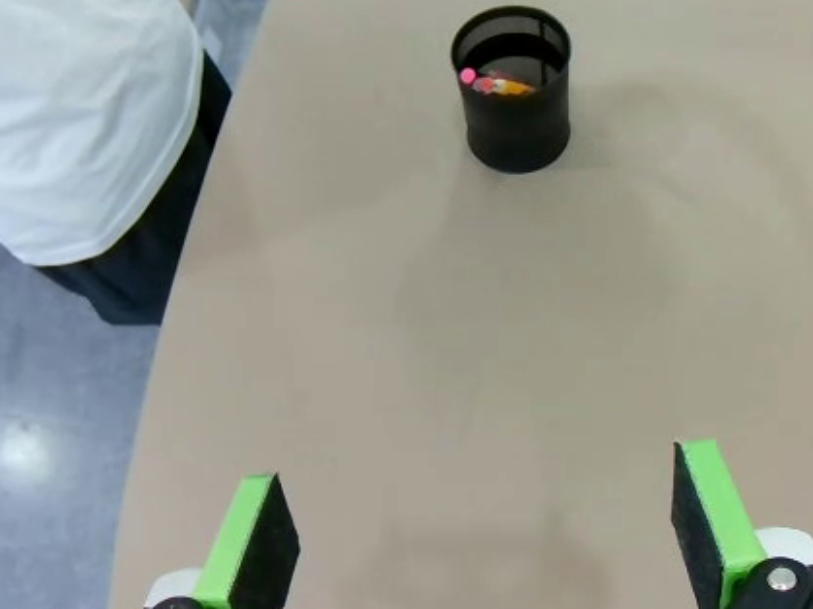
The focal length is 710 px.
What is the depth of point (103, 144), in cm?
59.8
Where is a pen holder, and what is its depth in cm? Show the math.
Position in the image: (513, 51)
Edges: (511, 6), (511, 171)
Size in pixels = 171 - 6 = 165 px
Real size ~ 12.4 cm
Distance = focal length * real size / size in pixels = 710 * 12.4 / 165 = 53.4 cm
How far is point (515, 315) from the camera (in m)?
0.497
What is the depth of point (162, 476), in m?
0.477
